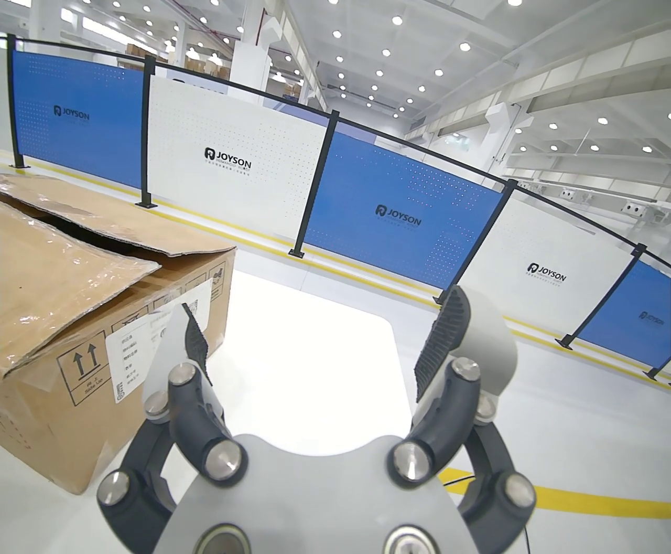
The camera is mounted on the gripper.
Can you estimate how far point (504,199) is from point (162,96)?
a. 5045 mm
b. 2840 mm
b

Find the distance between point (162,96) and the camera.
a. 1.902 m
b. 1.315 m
a

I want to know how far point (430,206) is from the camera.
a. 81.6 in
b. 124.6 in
a

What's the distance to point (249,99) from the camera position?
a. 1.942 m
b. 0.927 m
a

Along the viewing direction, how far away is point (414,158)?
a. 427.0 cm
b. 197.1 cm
b

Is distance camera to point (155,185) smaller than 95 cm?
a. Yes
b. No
b

